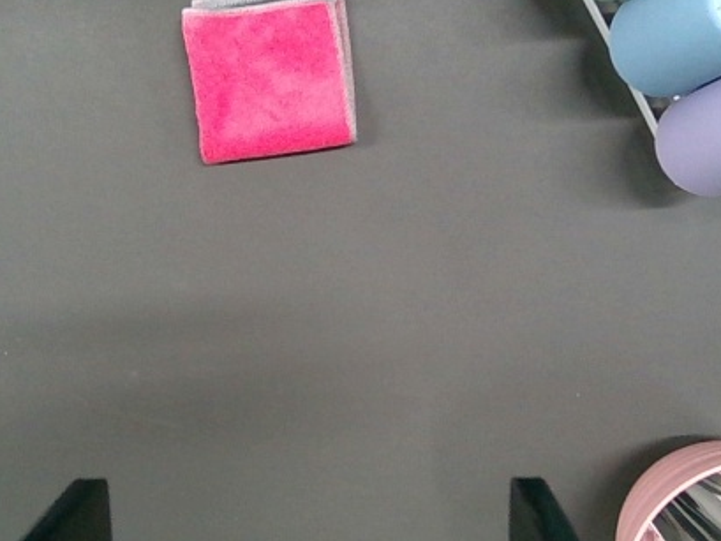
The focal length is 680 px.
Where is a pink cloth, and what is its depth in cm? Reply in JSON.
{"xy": [268, 51], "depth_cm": 51.4}
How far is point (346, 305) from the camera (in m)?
0.571
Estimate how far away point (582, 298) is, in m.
0.568
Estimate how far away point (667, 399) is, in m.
0.586
